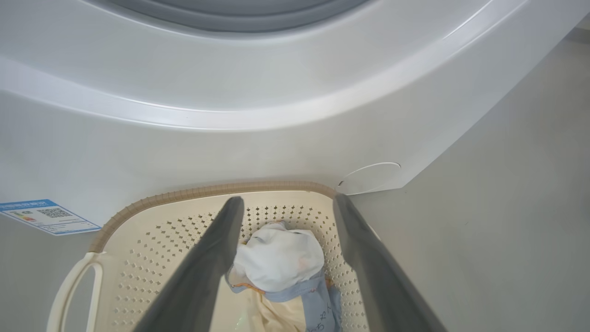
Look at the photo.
Which object lies further away from the lens, the clothes near [276, 257] or the surface at [429, 194]? Answer: The surface at [429, 194].
Could you estimate how far the blue label near [46, 216] is from the camera? Answer: 0.261m.
Estimate the distance between the camera and the surface at [113, 90]. Answer: 0.167m.
How much farther than the surface at [380, 92] is the surface at [265, 171] from the camera? Answer: 0.069m.
If I'm looking through this camera, how far away is the surface at [524, 46]? Answer: 0.197m.
Tell me which of the surface at [235, 176] and the surface at [440, 59] is more distant from the lens. Answer: The surface at [235, 176].
what's the real distance the surface at [235, 176] to the blue label near [46, 216] Answer: 0.238m.
Can you measure the clothes near [276, 257] to the surface at [113, 90]? Answer: 0.249m.
